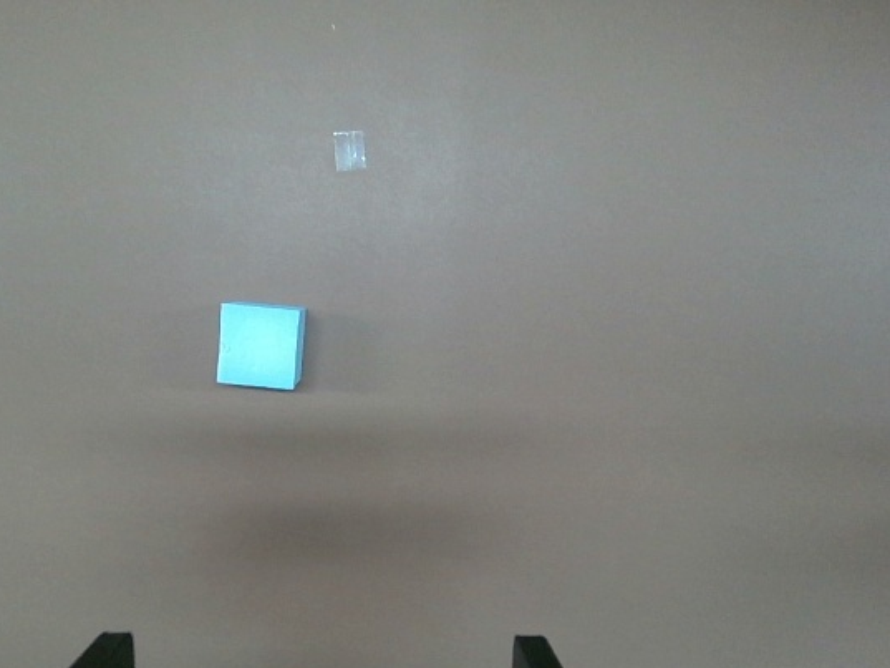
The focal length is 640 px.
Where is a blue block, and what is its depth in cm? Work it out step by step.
Pixel: (259, 352)
Edge pixels: (220, 343), (303, 348)
Apparent size = √((303 - 220)² + (348 - 343)²) = 83 px
Physical size ≈ 6.3 cm
Depth = focal length × physical size / apparent size = 640 × 6.3 / 83 = 48.6 cm
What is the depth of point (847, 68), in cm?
50.8
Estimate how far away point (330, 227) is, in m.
0.53
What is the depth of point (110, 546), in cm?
57.6
